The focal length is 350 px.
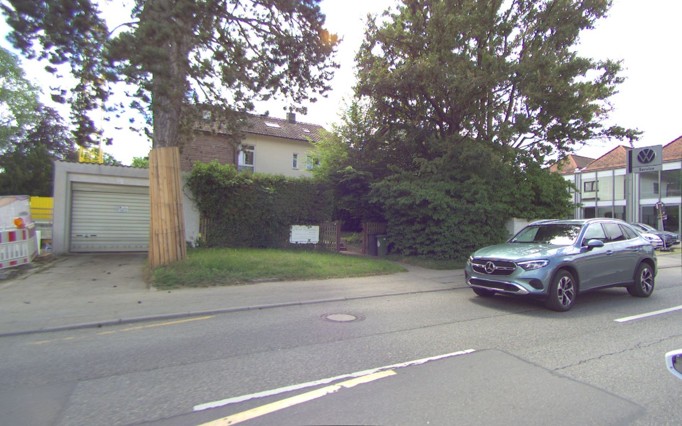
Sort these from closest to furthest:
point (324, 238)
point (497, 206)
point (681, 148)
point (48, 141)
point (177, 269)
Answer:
point (177, 269) → point (497, 206) → point (324, 238) → point (681, 148) → point (48, 141)

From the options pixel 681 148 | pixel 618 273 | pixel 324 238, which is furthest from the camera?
pixel 681 148

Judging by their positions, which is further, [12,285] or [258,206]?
[258,206]

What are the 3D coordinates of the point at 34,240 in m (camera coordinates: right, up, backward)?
(-10.00, -0.77, -11.30)

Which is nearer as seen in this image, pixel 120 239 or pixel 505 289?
pixel 505 289

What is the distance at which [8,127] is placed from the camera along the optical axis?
6043cm

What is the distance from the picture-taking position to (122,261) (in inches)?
412

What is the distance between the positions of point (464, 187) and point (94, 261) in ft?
39.9

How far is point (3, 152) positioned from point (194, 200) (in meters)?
70.0

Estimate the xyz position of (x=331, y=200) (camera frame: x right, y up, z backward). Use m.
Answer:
(-0.55, 0.71, -16.47)

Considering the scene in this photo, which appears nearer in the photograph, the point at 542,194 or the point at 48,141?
the point at 542,194

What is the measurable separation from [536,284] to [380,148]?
32.9ft

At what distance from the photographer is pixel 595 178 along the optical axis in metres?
38.4

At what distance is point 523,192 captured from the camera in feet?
43.4

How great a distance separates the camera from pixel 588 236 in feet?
24.5

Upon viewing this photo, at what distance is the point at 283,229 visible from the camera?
14.7 meters

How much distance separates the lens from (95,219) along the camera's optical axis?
1251 cm

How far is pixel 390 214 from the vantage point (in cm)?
1363

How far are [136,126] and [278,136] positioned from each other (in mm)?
15945

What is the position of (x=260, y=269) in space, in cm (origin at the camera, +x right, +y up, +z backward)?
(-210, -131, -886)

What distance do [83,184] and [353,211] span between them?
10.7 m

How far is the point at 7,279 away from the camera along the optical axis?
313 inches

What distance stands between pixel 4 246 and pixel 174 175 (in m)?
4.43
